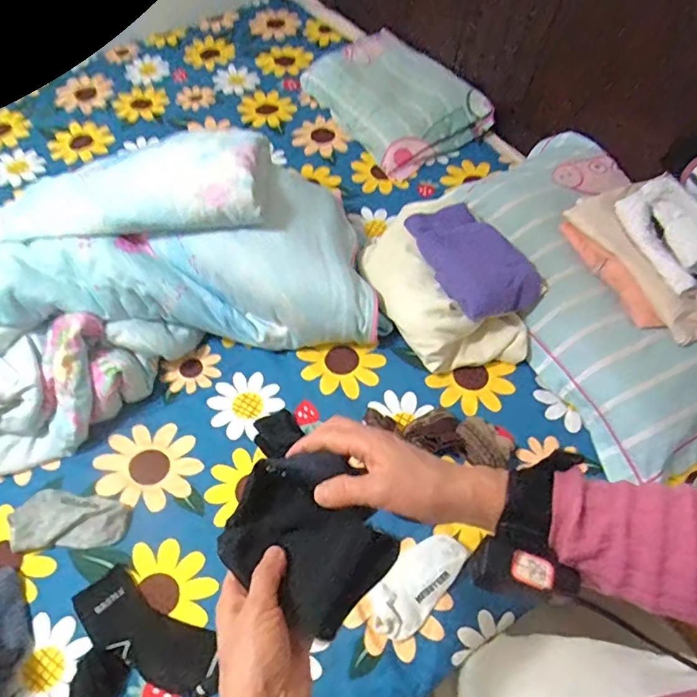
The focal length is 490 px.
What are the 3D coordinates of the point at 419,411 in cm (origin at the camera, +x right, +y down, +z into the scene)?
(12.4, 11.1, 86.2)

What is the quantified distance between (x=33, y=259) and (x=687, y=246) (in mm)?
1067

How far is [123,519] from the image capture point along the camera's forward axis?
29.86 inches

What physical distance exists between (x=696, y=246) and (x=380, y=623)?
75.4 cm

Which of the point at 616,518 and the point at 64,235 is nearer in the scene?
the point at 616,518

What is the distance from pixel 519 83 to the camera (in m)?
1.151

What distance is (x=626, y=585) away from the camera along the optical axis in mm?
339

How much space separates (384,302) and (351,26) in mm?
1219

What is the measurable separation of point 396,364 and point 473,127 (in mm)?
723

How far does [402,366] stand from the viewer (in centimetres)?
91.4

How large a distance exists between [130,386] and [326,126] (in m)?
0.903

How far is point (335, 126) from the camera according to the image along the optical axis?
1.358 meters

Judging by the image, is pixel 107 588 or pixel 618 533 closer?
pixel 618 533

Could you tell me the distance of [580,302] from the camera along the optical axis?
2.846 ft

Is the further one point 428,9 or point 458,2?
point 428,9

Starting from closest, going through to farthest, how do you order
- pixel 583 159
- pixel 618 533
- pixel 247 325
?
pixel 618 533 → pixel 247 325 → pixel 583 159

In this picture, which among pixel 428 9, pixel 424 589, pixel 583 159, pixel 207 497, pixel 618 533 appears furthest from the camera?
pixel 428 9

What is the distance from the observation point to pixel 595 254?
889 millimetres

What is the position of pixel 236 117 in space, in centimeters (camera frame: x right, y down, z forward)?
(-32.0, -66.3, 140.9)

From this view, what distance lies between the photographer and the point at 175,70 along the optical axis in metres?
1.518

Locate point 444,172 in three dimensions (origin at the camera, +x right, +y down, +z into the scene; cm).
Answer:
(24.1, -44.1, 122.9)

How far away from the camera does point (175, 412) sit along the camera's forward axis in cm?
88.3

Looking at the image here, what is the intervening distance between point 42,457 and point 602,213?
1.069 metres
